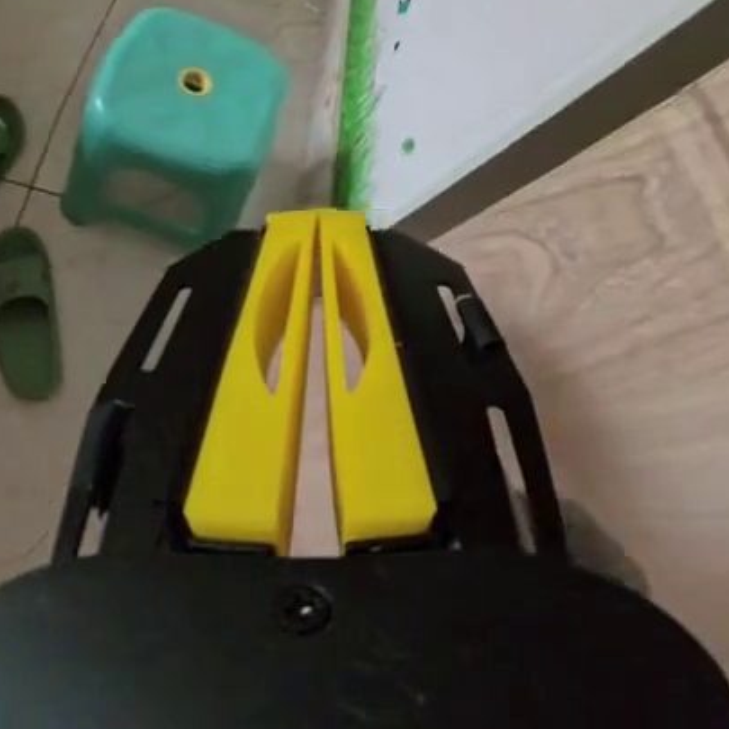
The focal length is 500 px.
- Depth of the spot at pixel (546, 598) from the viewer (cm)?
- 5.6 centimeters.
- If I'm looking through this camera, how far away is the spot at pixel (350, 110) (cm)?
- 102.6 centimeters.
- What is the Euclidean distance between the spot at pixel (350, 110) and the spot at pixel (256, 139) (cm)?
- It comes to 38.5 centimeters.
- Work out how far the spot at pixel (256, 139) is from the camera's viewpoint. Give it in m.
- About 0.735 meters.
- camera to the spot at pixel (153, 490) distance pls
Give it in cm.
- It's 6.7 centimeters away.
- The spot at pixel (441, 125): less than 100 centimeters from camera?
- yes
